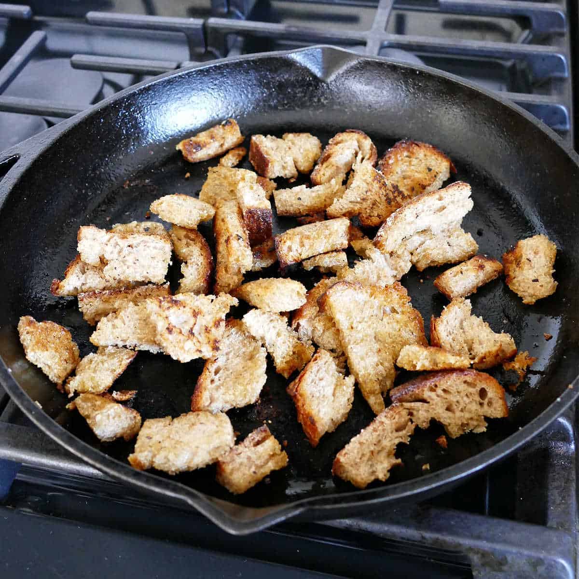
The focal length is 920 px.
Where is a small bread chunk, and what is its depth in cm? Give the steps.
Position in the image: (373, 332)
Opposite edges: (364, 286), (383, 408)
Size in pixels = √((383 − 364)² + (408 − 286)²) = 123 px
Physical size ≈ 6.5 cm
Depth = focal length × physical size / size in pixels = 920 × 6.5 / 123 = 48.6 cm
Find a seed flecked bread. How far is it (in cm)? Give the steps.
Position in the image: (183, 442)
Opposite edges: (128, 457), (232, 431)
Size in pixels = √((232 − 128)² + (457 − 431)²) = 107 px
Physical size ≈ 5.1 cm
Depth = focal length × physical size / size in pixels = 920 × 5.1 / 107 = 43.9 cm
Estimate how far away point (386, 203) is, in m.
0.543
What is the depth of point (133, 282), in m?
0.513
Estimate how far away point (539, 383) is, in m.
0.471
